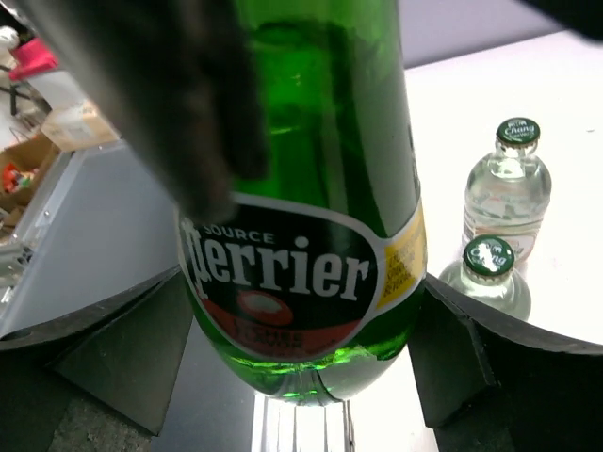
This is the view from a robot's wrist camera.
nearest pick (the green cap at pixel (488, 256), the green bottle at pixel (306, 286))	green bottle
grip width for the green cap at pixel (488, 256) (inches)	1.0
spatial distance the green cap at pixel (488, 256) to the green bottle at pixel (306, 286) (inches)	6.7
